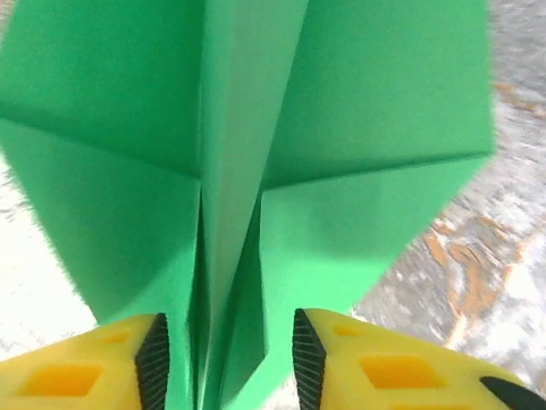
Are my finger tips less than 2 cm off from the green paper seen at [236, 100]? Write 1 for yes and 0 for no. 0
